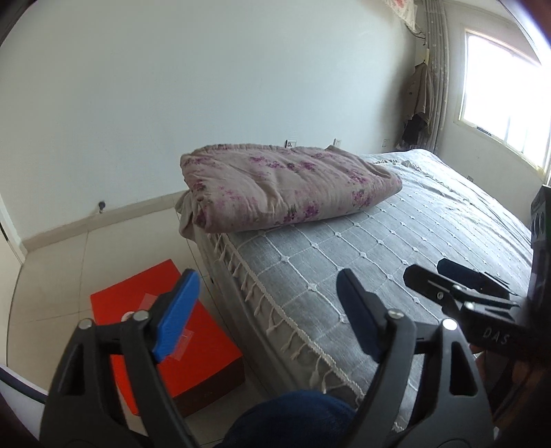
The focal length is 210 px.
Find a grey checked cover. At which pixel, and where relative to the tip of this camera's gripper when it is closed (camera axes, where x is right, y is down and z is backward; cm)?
(396,248), offset (29.0, 3.6, -27.1)

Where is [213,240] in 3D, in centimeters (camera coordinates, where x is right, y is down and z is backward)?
(-11.8, 5.1, -45.5)

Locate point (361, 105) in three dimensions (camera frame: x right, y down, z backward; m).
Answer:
(0.855, -1.004, -1.571)

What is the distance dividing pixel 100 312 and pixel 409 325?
21.29 inches

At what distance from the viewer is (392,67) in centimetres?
150.0

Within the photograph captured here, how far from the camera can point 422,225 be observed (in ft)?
1.609

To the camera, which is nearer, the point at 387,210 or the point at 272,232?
the point at 272,232

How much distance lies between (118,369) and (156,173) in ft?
3.305

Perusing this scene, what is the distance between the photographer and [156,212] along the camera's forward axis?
108.6 cm

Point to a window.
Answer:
[499,100]

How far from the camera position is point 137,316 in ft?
0.238

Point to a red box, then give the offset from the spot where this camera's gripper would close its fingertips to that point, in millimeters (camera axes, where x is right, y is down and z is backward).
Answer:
(205,343), offset (-113, 201, -197)

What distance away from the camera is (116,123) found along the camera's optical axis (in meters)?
0.764

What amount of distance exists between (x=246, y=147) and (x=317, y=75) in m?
1.127

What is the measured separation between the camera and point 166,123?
3.019ft

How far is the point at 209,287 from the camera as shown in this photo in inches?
29.54

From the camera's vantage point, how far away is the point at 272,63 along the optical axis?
1020mm

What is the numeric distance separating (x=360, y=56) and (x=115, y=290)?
2119 millimetres

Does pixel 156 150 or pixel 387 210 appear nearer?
pixel 387 210

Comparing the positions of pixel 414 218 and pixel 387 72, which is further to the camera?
pixel 387 72
